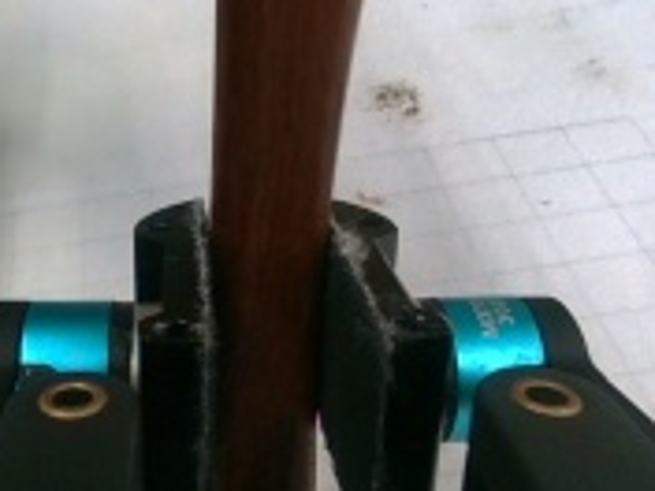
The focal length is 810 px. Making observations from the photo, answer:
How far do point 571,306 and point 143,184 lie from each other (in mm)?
141

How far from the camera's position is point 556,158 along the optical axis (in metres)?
0.285

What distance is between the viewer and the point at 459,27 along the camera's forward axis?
1.125ft

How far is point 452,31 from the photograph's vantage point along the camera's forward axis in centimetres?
34.0

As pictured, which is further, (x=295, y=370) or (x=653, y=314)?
(x=653, y=314)

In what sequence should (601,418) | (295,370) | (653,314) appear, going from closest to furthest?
(601,418) < (295,370) < (653,314)

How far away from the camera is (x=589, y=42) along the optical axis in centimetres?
33.3

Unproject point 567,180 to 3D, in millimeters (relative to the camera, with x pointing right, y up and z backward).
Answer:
(75, 21, -277)

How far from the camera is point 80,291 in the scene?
243 millimetres

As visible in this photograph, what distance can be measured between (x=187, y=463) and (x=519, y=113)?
24.8 cm

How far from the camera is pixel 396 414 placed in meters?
0.078

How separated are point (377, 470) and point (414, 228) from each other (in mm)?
185

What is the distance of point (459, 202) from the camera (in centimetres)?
27.0

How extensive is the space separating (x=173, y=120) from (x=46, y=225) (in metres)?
0.067

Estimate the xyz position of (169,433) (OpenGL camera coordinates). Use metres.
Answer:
(-0.015, -0.018, -0.076)

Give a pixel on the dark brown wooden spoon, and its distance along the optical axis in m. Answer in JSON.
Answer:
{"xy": [280, 169], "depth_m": 0.083}

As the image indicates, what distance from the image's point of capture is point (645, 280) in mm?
247

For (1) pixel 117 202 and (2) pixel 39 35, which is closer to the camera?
(1) pixel 117 202
